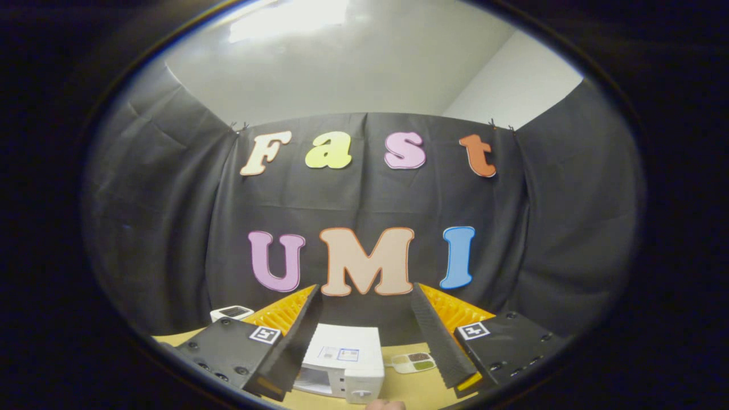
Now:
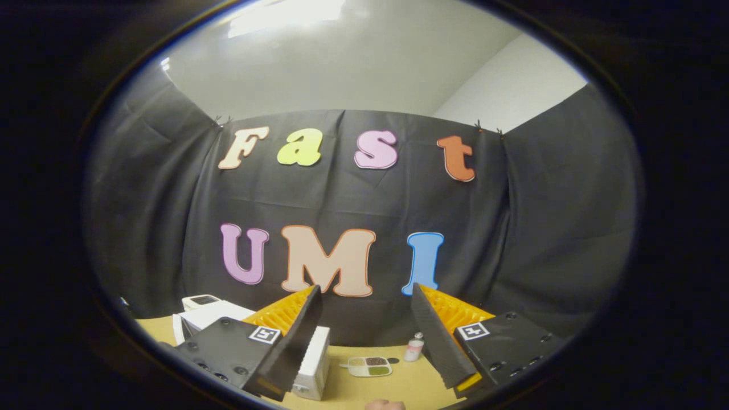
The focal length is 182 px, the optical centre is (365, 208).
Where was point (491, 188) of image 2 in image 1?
[511, 181]
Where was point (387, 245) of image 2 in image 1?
[425, 241]
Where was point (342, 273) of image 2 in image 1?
[383, 272]
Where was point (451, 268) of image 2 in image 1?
[483, 259]
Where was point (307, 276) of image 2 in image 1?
[348, 278]
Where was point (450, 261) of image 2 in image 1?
[482, 253]
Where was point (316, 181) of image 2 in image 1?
[350, 183]
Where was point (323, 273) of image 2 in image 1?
[365, 273]
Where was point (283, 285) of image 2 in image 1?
[323, 289]
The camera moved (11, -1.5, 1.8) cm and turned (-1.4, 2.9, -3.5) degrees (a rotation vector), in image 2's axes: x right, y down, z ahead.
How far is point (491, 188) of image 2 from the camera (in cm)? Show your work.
Match in image 1: (511, 181)
Lens distortion: too large to triangulate
Estimated depth ≈ 69.9 cm
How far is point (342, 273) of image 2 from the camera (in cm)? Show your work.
Match in image 1: (383, 272)
Lens distortion: too large to triangulate
Estimated depth ≈ 65.1 cm
